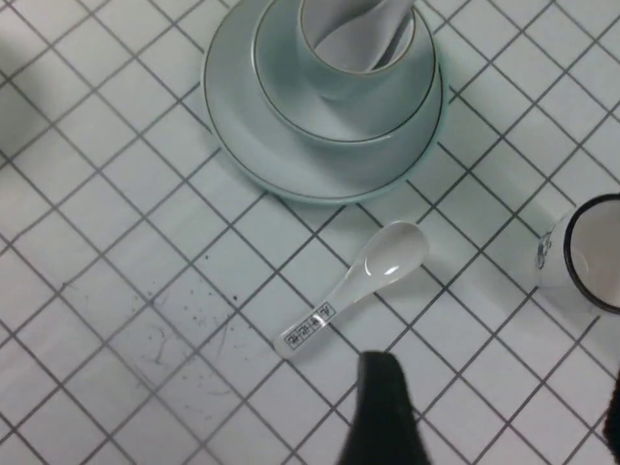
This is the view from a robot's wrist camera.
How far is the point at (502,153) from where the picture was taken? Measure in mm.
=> 460 millimeters
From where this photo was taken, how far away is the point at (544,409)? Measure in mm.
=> 422 millimeters
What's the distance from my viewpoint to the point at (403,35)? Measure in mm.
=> 374 millimeters
